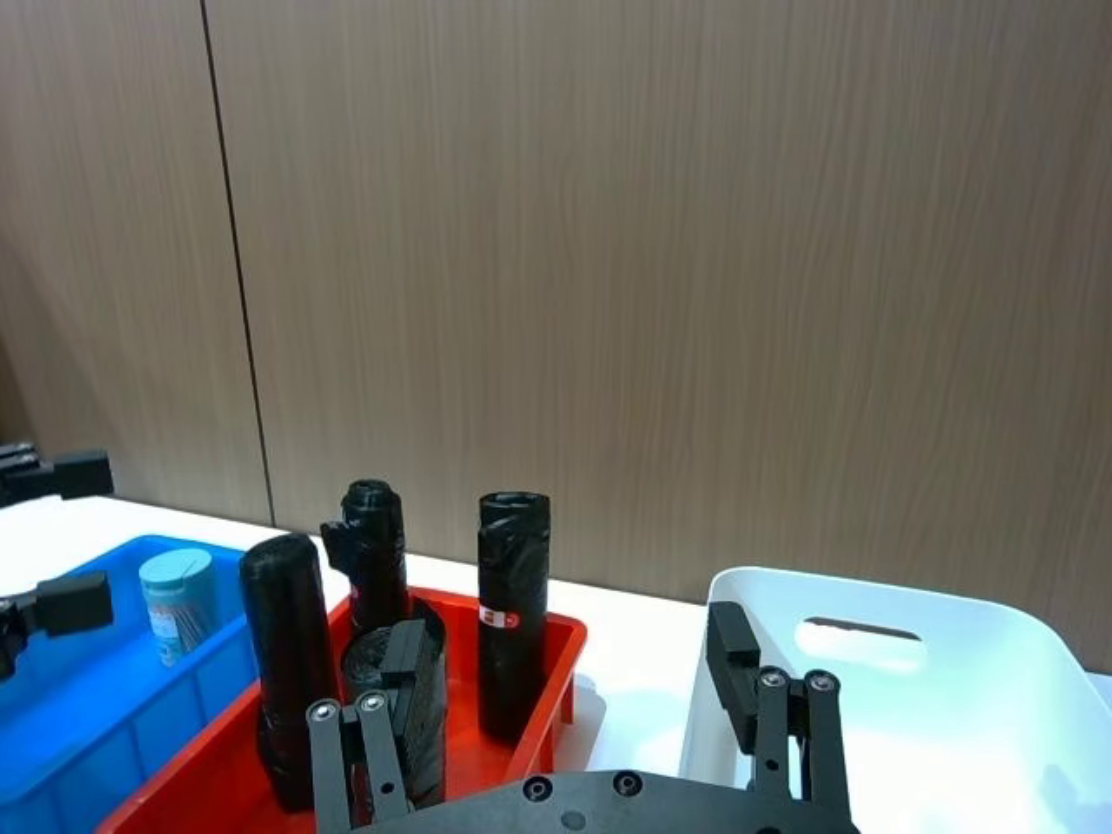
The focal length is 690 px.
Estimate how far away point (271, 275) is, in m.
0.655
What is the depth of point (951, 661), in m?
0.424
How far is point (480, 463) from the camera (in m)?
0.646
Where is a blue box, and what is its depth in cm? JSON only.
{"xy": [72, 685], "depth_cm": 50.1}
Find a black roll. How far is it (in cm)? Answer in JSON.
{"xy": [515, 522], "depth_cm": 41.9}
